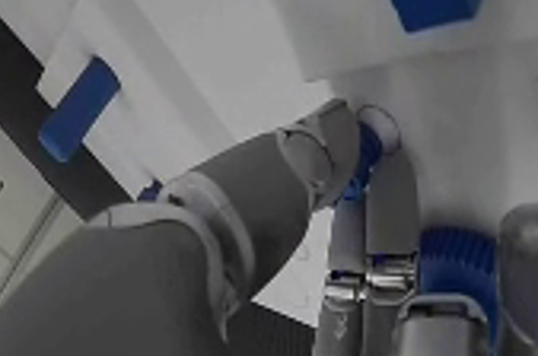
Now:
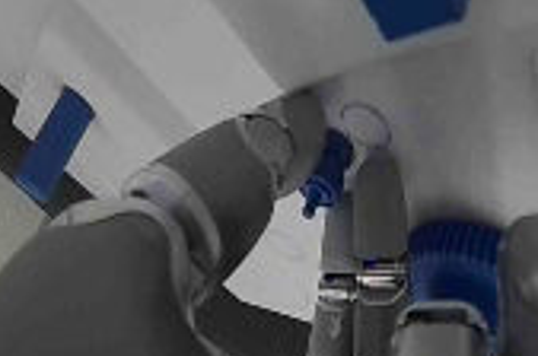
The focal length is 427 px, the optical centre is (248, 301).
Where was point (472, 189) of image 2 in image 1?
[479, 199]
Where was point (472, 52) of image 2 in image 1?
[484, 62]
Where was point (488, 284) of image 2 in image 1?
[489, 288]
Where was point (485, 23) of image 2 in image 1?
[497, 35]
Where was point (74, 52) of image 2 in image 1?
[108, 23]
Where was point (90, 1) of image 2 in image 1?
out of view
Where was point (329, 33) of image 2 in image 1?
[354, 30]
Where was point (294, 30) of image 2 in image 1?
[322, 24]
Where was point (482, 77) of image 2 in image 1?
[492, 89]
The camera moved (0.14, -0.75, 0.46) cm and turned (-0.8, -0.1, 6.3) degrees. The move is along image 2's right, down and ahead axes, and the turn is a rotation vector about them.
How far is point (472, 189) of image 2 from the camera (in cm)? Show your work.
In image 1: (479, 199)
Lens distortion: too large to triangulate
Depth ≈ 10.4 cm
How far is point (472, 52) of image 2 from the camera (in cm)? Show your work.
In image 1: (484, 62)
Lens distortion: too large to triangulate
Depth ≈ 7.1 cm
